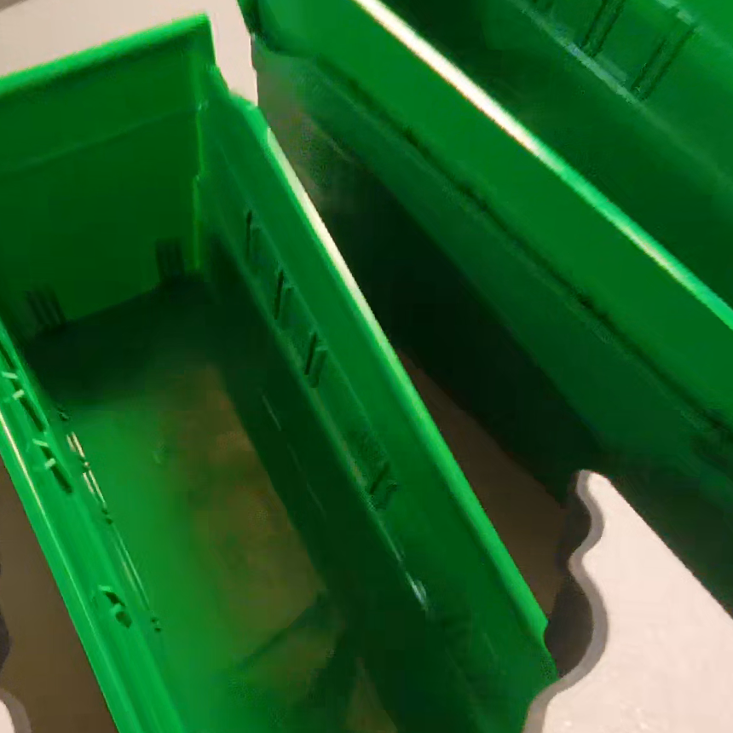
The camera sees the single green bin at (x=190, y=433) at a depth of 27.2 centimetres.
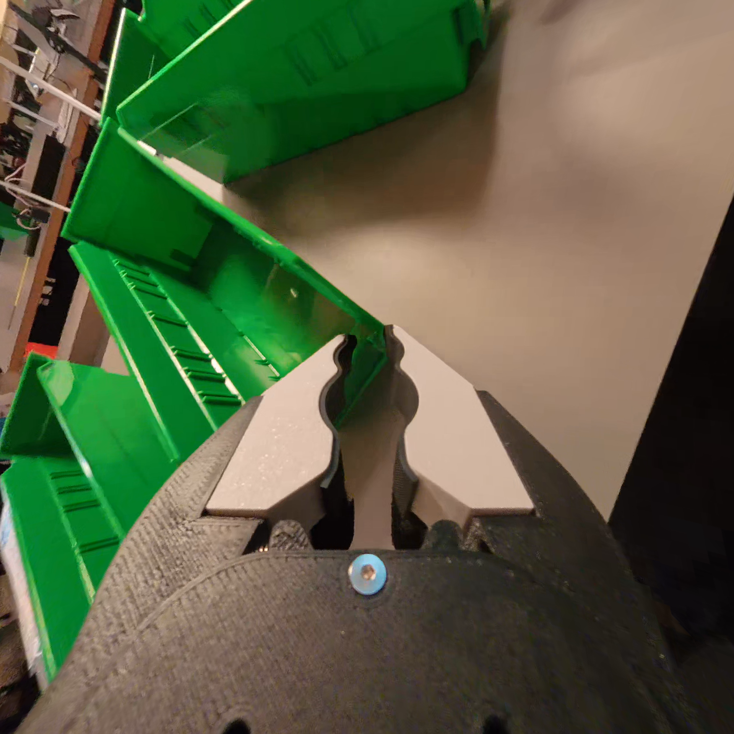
The camera sees the point at (x=129, y=194) at a depth of 26.8 centimetres.
